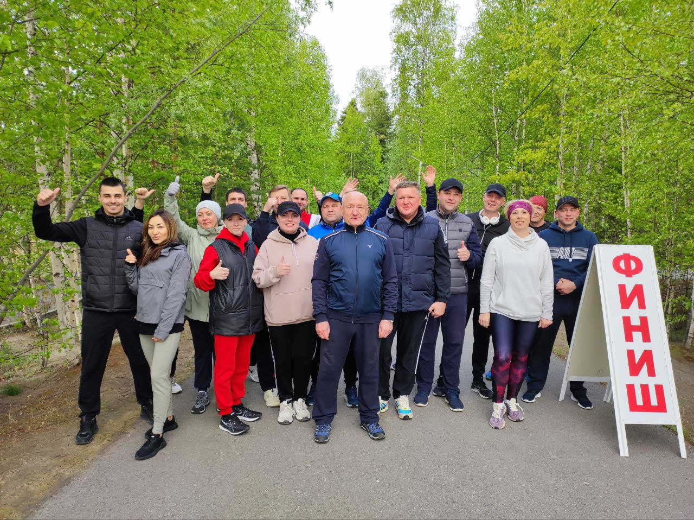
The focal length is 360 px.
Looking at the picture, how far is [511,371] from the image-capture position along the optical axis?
158 inches

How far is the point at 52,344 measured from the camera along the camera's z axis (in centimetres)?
547

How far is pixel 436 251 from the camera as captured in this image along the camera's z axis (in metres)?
3.99

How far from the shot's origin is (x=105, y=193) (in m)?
3.53

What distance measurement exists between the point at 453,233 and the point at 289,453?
2947 mm

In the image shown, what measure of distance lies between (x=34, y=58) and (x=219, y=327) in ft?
10.4

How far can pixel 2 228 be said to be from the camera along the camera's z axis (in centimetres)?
417

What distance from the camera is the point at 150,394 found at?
3863 millimetres

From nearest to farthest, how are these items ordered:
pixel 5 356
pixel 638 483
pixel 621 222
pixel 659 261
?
pixel 638 483 → pixel 5 356 → pixel 659 261 → pixel 621 222

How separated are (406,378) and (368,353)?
0.75m

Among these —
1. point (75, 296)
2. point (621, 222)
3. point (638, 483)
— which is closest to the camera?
point (638, 483)

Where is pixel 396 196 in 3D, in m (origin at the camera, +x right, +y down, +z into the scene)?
(0.55, -0.72, 4.08)

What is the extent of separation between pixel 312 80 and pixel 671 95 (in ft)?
44.0

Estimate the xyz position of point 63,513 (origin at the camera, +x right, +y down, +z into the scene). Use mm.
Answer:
(-1966, 1755, 2516)

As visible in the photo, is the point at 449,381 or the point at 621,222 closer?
the point at 449,381

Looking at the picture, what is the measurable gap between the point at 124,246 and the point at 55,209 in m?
2.90

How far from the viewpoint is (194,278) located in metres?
3.57

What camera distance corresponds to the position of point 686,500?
2.71 m

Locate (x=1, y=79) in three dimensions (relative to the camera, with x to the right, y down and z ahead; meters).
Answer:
(-3.25, -1.70, 3.41)

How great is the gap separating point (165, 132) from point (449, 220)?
5452 millimetres

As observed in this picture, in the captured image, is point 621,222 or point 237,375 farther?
point 621,222

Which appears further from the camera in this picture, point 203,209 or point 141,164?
point 141,164

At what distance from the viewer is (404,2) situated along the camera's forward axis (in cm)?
2388
